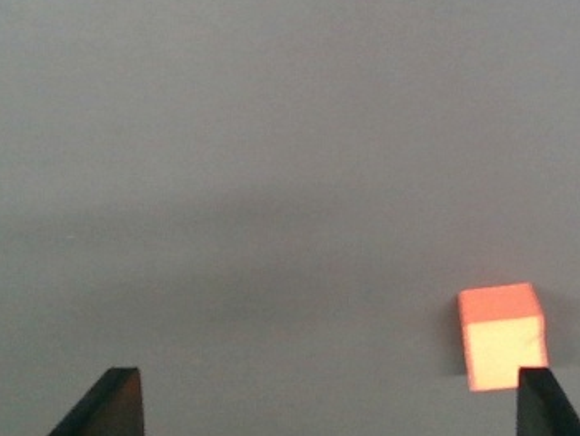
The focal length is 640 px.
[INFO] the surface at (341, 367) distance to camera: 62 centimeters
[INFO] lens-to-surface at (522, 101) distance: 50 centimeters
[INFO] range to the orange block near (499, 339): 52 centimeters
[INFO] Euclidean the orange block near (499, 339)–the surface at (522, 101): 20 centimeters
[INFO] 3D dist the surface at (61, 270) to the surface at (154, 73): 21 centimeters
